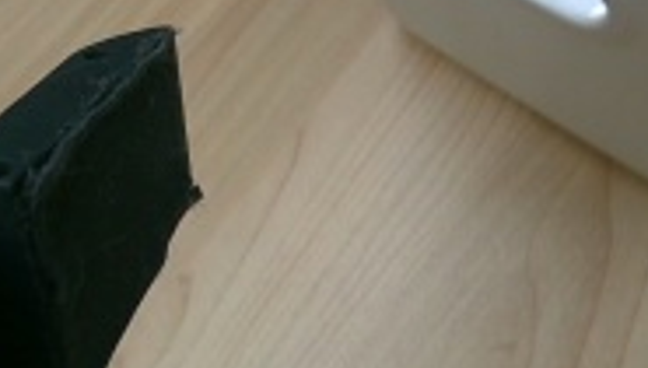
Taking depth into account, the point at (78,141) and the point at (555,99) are 16.7cm apart.
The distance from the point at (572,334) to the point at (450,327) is 3.6cm.
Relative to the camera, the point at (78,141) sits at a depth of 7.9cm.
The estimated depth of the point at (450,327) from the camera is 23.2cm.
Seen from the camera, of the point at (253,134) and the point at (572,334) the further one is the point at (253,134).
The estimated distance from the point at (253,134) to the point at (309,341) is 8.4cm.
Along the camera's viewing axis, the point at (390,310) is 24.2cm out.
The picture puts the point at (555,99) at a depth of 21.7cm.
